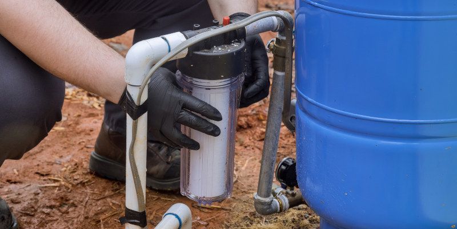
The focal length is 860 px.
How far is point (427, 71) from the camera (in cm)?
134.9
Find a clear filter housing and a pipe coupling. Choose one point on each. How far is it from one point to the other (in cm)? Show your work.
Clear filter housing: pixel (212, 150), depth: about 157.8 cm
Pipe coupling: pixel (266, 205), depth: about 167.7 cm
Offset across the image: about 15.1 cm
Depth offset = 167.7 - 157.8 = 9.9 cm
Total distance = sqrt(offset across the image^2 + depth offset^2) = sqrt(15.1^2 + 9.9^2) = 18.1 cm
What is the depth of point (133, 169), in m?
1.48
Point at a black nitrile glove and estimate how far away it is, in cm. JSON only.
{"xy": [254, 67], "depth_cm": 171.9}
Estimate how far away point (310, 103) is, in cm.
147.8
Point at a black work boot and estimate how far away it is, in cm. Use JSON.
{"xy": [116, 160], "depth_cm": 210.5}
